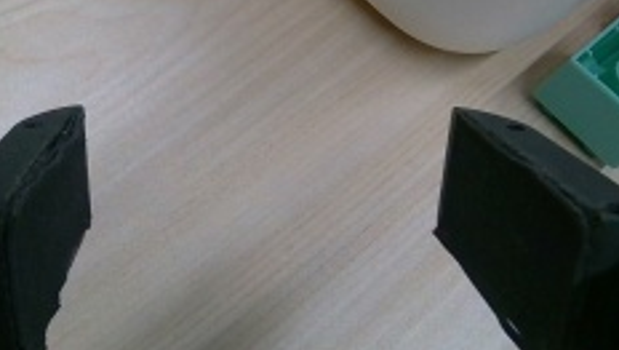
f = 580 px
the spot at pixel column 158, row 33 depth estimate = 16cm.
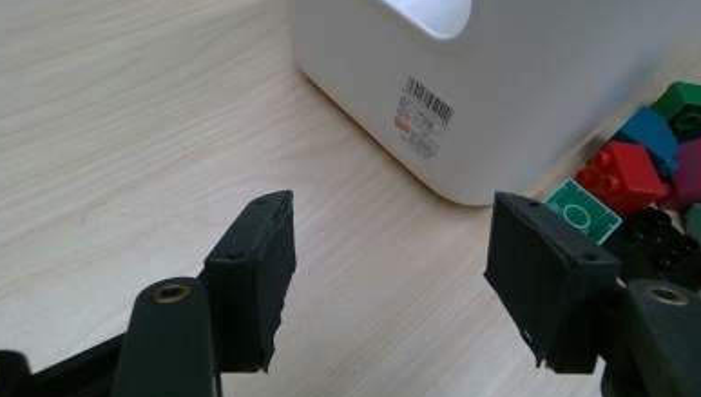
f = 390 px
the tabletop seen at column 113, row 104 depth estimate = 22cm.
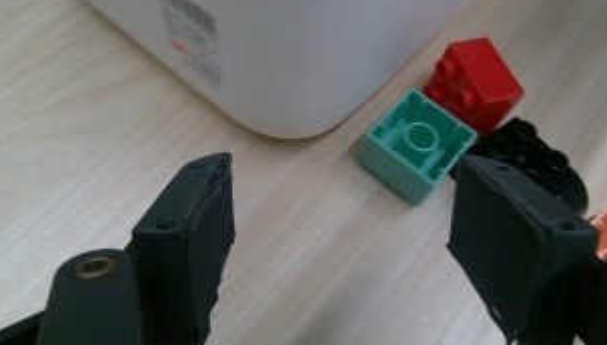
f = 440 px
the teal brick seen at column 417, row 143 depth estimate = 17cm.
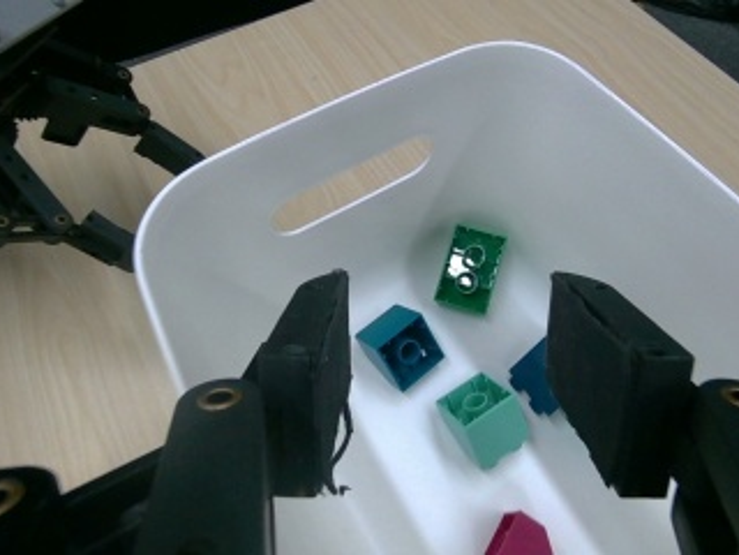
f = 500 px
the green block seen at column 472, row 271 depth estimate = 29cm.
